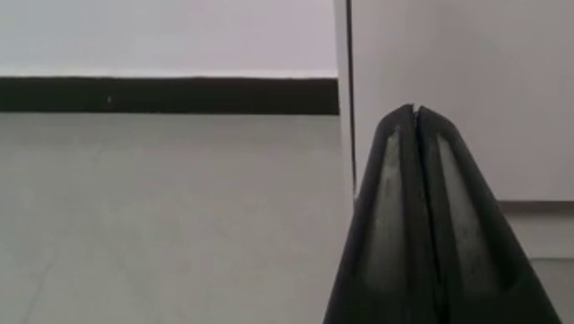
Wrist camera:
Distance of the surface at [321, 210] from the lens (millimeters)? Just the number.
688
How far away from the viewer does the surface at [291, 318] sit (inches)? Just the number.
24.1
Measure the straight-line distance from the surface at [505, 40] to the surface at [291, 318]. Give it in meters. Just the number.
0.385
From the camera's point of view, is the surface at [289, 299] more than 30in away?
no
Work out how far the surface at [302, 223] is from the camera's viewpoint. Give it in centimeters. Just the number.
68.2
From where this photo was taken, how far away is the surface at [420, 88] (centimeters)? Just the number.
42.3
